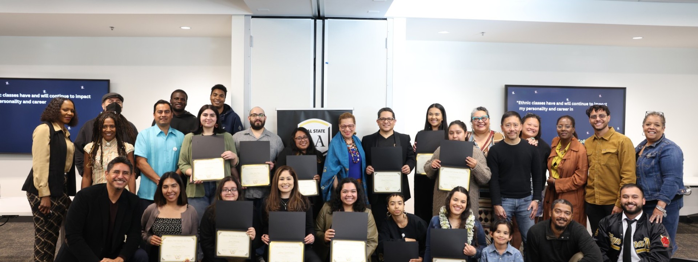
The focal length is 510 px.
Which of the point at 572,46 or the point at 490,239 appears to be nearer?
the point at 490,239

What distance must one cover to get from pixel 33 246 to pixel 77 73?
237cm

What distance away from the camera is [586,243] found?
3.67m

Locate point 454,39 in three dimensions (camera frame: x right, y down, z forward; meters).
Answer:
(1.43, -1.23, 6.80)

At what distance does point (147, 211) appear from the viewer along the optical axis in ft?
12.6

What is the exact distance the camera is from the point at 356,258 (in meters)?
3.71

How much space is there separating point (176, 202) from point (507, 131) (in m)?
2.68

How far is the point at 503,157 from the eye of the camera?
4133mm

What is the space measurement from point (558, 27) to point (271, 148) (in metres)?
3.69

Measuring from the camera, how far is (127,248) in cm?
357

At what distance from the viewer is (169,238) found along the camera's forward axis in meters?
3.71

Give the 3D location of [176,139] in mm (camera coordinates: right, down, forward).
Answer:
(-1491, 74, 4355)

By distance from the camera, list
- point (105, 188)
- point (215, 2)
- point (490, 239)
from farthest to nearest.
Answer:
1. point (215, 2)
2. point (490, 239)
3. point (105, 188)

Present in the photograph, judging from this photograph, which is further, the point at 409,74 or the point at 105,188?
the point at 409,74

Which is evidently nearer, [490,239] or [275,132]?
[490,239]

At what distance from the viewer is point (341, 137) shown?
4.59 metres

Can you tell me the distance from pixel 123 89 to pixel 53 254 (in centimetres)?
296

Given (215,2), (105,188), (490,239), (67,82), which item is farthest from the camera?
(67,82)

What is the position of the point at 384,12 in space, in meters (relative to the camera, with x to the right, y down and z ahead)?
(0.37, -1.25, 5.32)

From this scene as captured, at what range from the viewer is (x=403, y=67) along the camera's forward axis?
5566 millimetres

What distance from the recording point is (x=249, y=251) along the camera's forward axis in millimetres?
3760

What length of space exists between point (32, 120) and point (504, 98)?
634cm

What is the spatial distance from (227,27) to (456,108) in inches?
127
